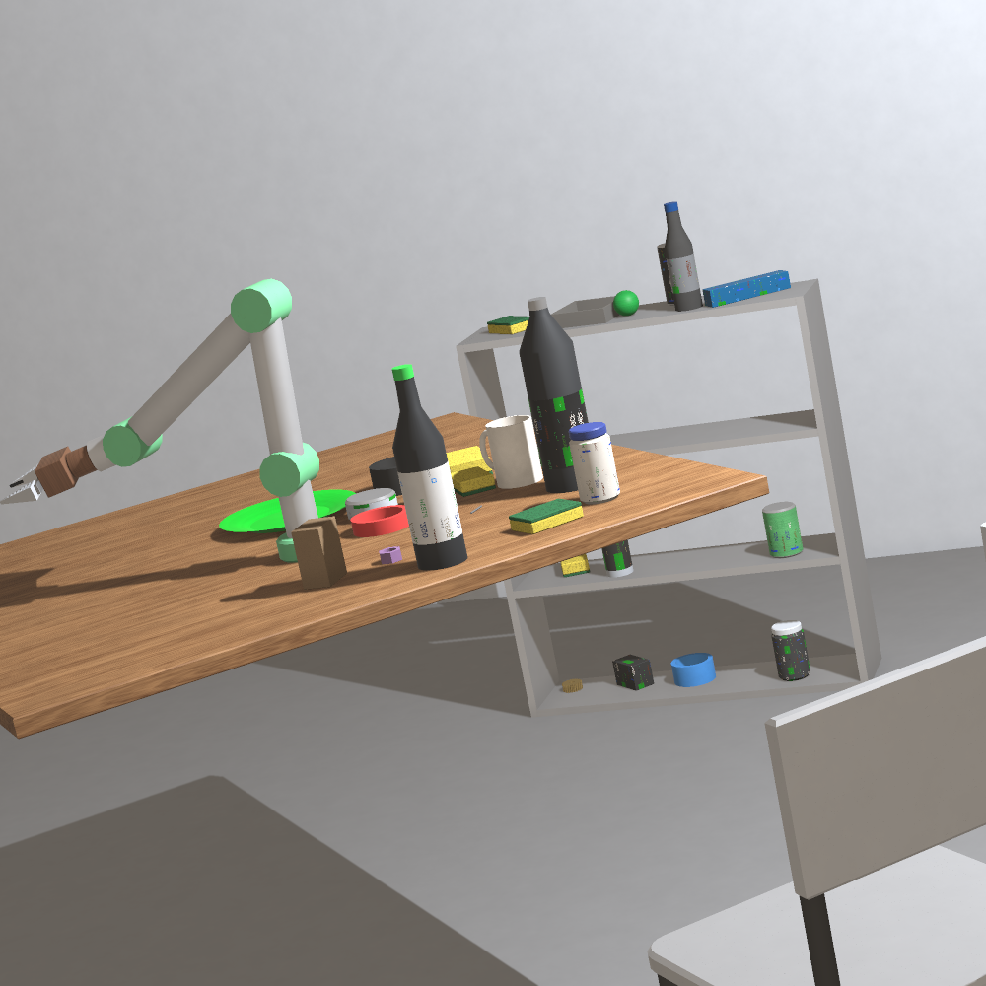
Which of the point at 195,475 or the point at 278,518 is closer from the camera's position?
the point at 278,518

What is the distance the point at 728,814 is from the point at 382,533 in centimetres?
120.2

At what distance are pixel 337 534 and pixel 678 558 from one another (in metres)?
1.906

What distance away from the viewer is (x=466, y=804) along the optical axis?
4.938m

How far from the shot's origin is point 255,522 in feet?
13.125

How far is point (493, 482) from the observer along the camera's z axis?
3903 mm

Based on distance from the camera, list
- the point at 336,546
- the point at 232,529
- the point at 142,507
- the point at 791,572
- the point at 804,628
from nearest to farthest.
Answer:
the point at 336,546 → the point at 232,529 → the point at 142,507 → the point at 804,628 → the point at 791,572

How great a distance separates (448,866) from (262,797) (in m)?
0.748

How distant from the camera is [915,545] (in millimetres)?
6068

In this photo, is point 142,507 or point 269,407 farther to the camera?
point 142,507

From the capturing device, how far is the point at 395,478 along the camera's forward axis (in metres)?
3.993

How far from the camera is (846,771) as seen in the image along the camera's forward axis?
102.05 inches

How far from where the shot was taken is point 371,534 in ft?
12.292

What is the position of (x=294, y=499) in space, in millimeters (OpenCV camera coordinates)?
(-310, 10, 3670)

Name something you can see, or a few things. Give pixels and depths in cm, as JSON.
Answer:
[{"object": "jar", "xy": [594, 462], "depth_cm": 364.2}, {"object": "box", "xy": [318, 552], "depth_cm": 347.9}]

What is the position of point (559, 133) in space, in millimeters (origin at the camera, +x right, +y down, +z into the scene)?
(171, -924, 6045)

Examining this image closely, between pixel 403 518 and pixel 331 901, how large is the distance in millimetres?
1115

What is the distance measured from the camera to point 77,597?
3745 mm
